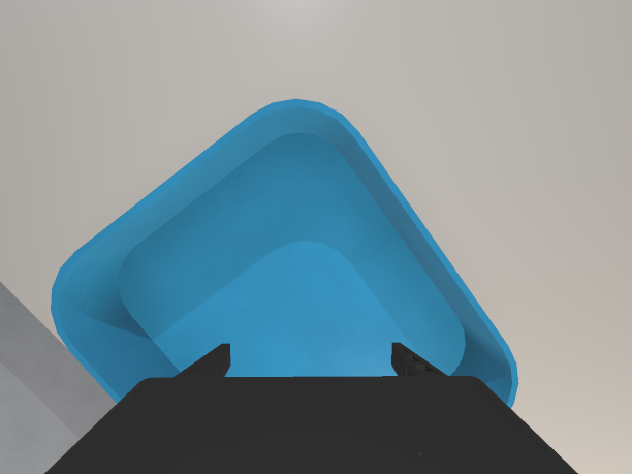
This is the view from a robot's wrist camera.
### Between the surface at (320, 104) and the surface at (6, 208), what's closest to the camera? Answer in a sentence.
From the camera's viewpoint, the closer of the surface at (320, 104) and the surface at (6, 208) is the surface at (320, 104).

### The bin at pixel (274, 269) — depth (metres)? Answer in a sentence.
Relative to the camera, the bin at pixel (274, 269) sits at a depth of 0.203m.

### Work out how far the surface at (324, 96) is from the camera's viewpoint. Use metres. Answer in a sentence.
From where the picture was taken, the surface at (324, 96) is about 0.195m away.

### Along the viewing direction, how far away is the surface at (588, 417) (metres)? Answer in a sentence.
Seen from the camera, the surface at (588, 417) lies at a depth of 0.227m.

